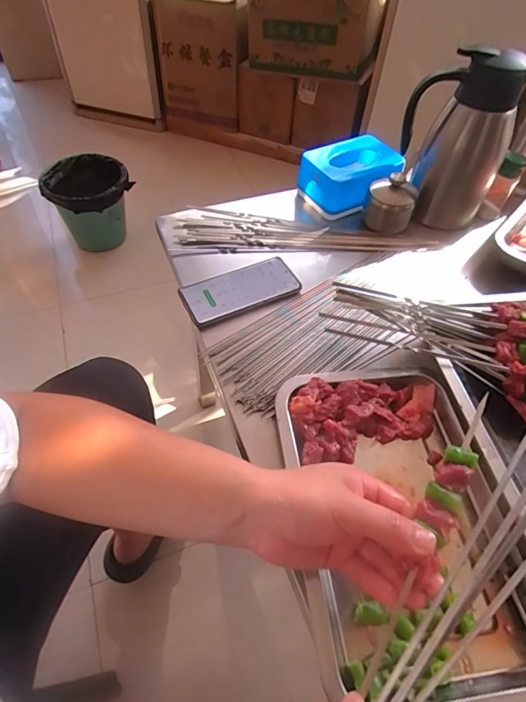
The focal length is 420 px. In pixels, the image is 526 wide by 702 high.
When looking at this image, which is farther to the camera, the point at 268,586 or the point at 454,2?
the point at 454,2

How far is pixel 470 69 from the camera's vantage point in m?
0.572

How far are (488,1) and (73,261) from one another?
1.809m

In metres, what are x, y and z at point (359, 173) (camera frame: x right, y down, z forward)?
(0.165, -0.302, 0.698)

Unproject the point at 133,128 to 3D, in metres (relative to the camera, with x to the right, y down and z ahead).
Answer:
(-0.646, -1.110, 2.030)

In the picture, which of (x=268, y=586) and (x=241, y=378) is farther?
(x=268, y=586)

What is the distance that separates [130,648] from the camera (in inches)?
32.53

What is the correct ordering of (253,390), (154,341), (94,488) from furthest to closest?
(154,341)
(253,390)
(94,488)

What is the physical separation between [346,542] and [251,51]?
69.53 inches

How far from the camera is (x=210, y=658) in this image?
80.7 centimetres

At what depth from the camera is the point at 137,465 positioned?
0.348m

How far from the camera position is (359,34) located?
1.431 metres

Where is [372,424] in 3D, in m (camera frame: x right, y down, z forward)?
(0.124, 0.082, 0.480)

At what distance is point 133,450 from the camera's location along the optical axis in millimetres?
355

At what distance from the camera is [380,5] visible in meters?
1.405

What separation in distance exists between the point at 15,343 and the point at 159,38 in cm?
129.0

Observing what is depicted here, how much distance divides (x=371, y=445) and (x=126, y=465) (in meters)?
0.264

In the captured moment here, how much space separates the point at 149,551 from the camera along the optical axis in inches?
33.42

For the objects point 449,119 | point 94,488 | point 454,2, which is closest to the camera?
point 94,488

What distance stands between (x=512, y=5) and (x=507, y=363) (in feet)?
5.842

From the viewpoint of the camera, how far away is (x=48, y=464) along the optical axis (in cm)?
35.9

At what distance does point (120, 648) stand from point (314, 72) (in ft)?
6.016
